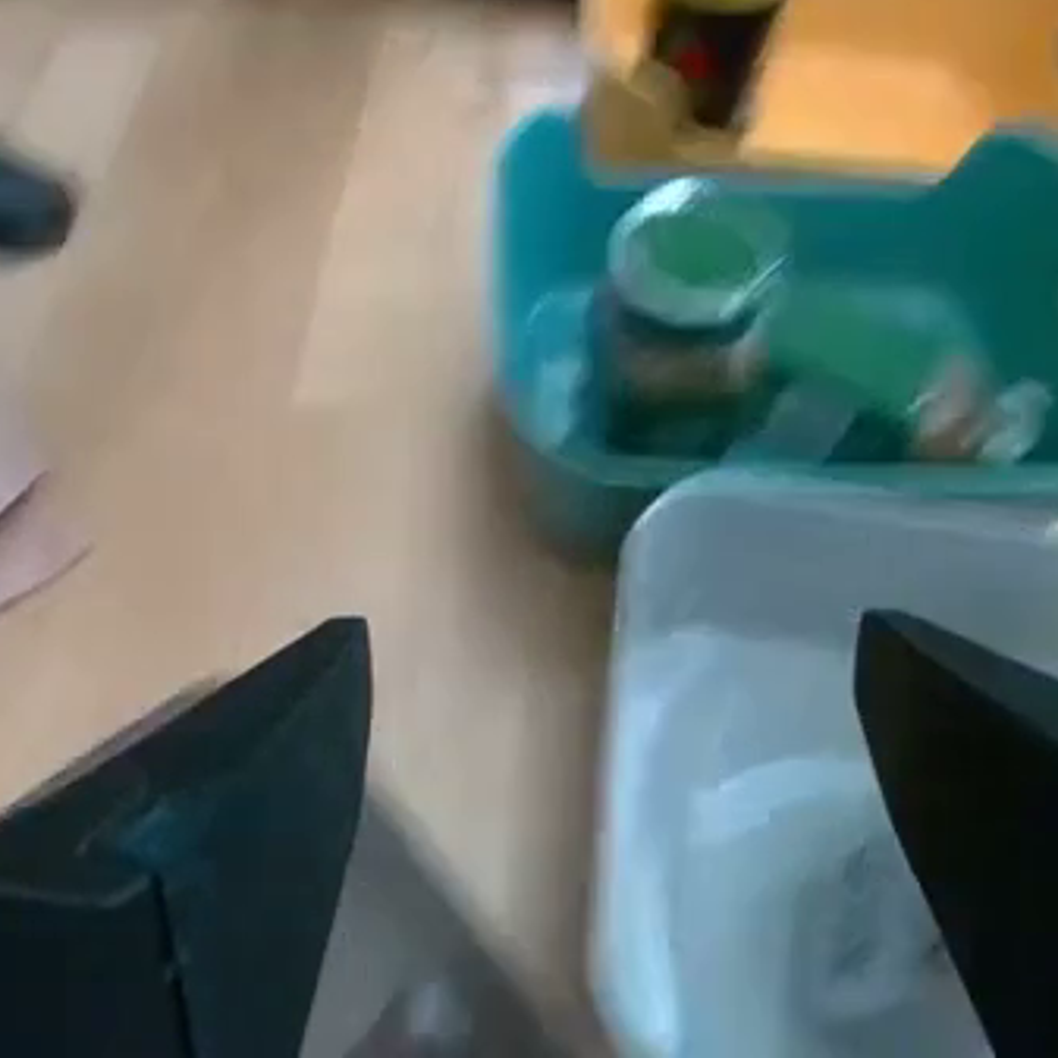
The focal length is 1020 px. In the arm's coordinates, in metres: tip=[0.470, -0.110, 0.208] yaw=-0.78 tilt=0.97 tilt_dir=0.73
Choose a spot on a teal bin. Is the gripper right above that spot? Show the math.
Teal bin: at (981, 237)
Spot straight below the gripper: (487, 980)
Offset right in the image: about 0.177 m
Offset up in the image: about 0.249 m
Image right, in the arm's axes = (cos(yaw), sin(yaw)) = (cos(-0.78), sin(-0.78)) = (0.711, -0.703)
Image up, in the arm's axes = (-sin(yaw), cos(yaw)) = (0.703, 0.711)
Move = offset right * image right + offset up * image up = 0.177 * (0.711, -0.703) + 0.249 * (0.703, 0.711) = (0.301, 0.053) m
Goal = tip + move = (0.470, -0.110) + (0.301, 0.053) = (0.771, -0.057) m
Length of the move = sqrt(0.301^2 + 0.053^2) = 0.306 m
Lined up (within 0.02 m)? 0.306 >= 0.02, so no
